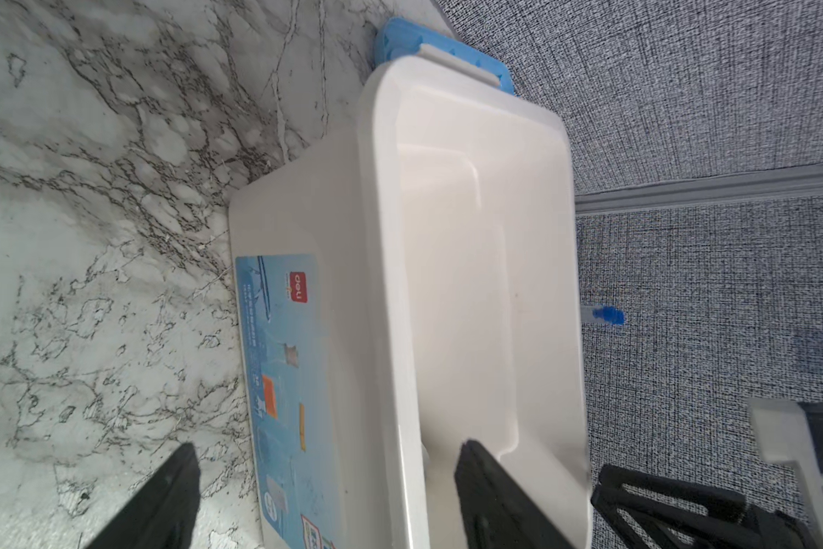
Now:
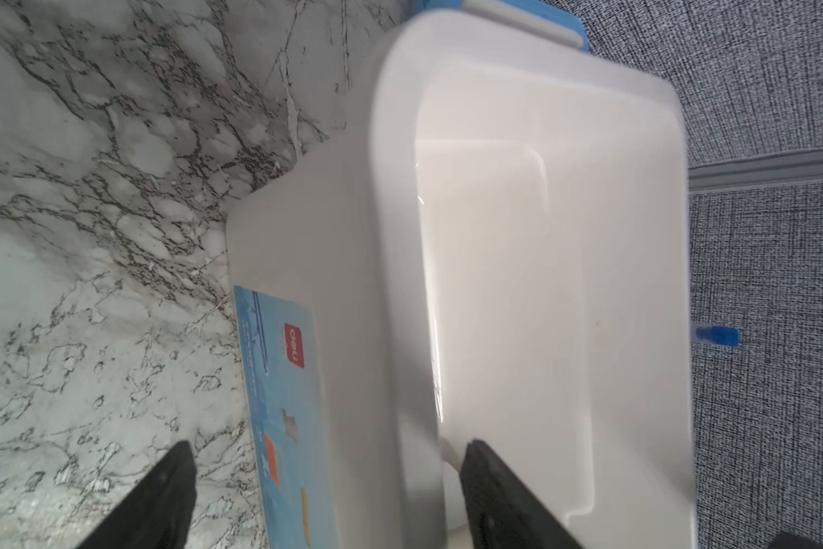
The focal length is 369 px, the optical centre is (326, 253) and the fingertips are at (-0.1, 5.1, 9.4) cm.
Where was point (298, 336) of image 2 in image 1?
[302, 279]
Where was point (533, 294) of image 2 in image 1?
[468, 270]
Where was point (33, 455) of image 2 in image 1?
[66, 391]
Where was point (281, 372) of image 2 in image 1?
[284, 313]
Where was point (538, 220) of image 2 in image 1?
[471, 213]
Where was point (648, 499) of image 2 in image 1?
[555, 441]
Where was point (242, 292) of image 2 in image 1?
[245, 260]
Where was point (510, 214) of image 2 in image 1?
[452, 208]
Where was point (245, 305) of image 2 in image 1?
[248, 270]
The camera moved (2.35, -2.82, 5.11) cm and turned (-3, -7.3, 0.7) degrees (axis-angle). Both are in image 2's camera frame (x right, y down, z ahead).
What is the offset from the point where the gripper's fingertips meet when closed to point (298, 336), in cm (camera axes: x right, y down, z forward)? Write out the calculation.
In image 1: (302, 279)
Lens distortion: small
Corrected for the turn = (302, 279) rotated by (3, 7.3, -0.7) degrees = (349, 260)
Parallax in y = 260 - 336 = -76 px
Pixels from centre = 260 - 253 = 7 px
Depth = (focal length · move down - pixels from centre · move ahead) / parallax = (369 · (-2.82) - 7 · 5.11) / (-76) = (-1040.58 - 35.77) / (-76) = -1076.35 / (-76) = 14.2 cm
Right of the camera ≈ -1.1 cm
Down from the camera ≈ 3.0 cm
Offset = (right, down, depth) - fingertips = (-1.1, 3.0, 14.2) - (-0.1, 5.1, 9.4) = (-1.0, -2.1, 4.8) cm
Between the fingers? no
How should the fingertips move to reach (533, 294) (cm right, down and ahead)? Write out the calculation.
In image 1: (468, 270)
Lens distortion: small
Corrected for the turn = (468, 270) rotated by (3, 7.3, -0.7) degrees = (525, 249)
Parallax in y = 249 - 294 = -45 px
Pixels from centre = 249 - 253 = -4 px
Depth = (focal length · move down - pixels from centre · move ahead) / parallax = (369 · (-2.82) - (-4) · 5.11) / (-45) = (-1040.58 - (-20.44)) / (-45) = -1020.14 / (-45) = 22.7 cm
Right of the camera = (x - centre x) · depth / focal length = (533 - 326) · 22.7 / 369 = 12.7 cm
Down from the camera = (y - centre y) · depth / focal length = (294 - 253) · 22.7 / 369 = 2.5 cm
Offset = (right, down, depth) - fingertips = (12.7, 2.5, 22.7) - (-0.1, 5.1, 9.4) = (12.8, -2.6, 13.3) cm
Between the fingers? no
